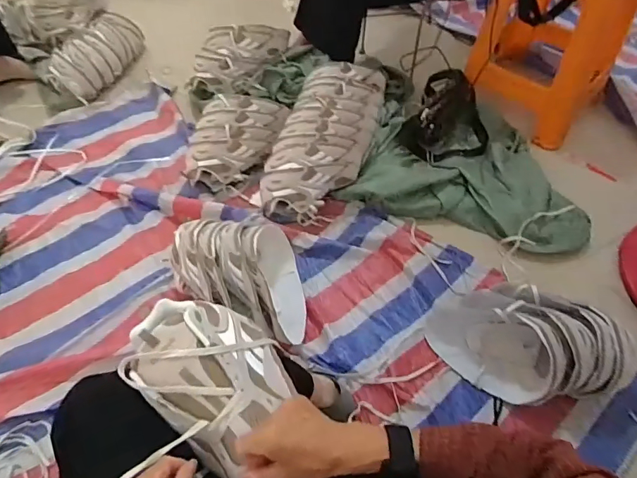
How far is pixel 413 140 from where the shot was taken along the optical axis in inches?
46.60

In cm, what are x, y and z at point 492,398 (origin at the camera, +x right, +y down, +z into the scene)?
(33.7, 30.9, 84.7)

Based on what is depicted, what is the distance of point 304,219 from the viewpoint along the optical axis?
109.8cm

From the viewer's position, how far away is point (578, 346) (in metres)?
0.77

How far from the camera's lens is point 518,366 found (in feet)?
2.77

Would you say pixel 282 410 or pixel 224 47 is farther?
pixel 224 47

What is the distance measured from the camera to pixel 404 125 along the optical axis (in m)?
1.18

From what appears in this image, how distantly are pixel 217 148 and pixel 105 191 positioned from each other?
34.9cm

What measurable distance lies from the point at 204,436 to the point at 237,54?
3.781 ft

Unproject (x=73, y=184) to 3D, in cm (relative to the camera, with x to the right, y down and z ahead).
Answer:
(-65.0, -14.6, 120.7)

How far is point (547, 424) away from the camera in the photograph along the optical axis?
2.635 feet

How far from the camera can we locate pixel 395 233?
1.06 m

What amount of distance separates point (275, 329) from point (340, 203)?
0.41 m

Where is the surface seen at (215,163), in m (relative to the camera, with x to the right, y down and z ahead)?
(-0.252, -0.186, 1.099)

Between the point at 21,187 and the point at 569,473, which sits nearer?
the point at 569,473

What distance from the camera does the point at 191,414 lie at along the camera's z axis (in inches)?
19.51

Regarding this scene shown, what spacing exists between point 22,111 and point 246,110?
67.2 centimetres

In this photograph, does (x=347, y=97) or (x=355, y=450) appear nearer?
(x=355, y=450)

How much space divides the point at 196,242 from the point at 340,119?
50.0cm

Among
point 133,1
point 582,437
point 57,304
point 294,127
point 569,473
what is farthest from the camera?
point 133,1

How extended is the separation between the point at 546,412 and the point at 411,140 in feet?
2.36

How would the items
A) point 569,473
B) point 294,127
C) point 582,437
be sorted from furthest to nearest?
1. point 294,127
2. point 582,437
3. point 569,473

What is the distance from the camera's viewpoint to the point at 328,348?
91.0 cm
